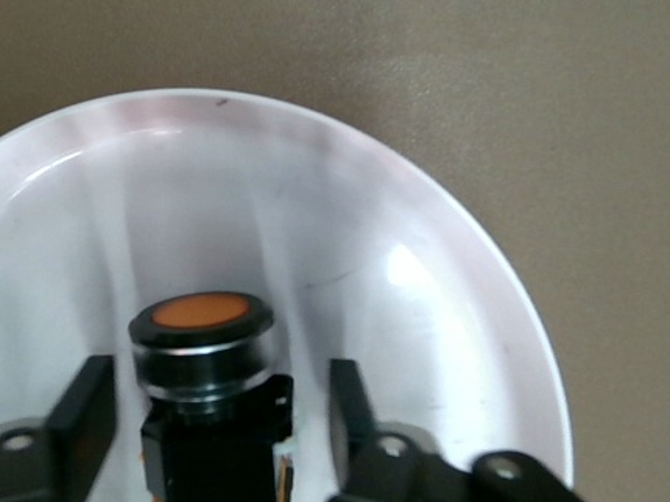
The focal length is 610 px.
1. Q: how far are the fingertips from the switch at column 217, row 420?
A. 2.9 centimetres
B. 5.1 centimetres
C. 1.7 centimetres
A. 2.9 centimetres
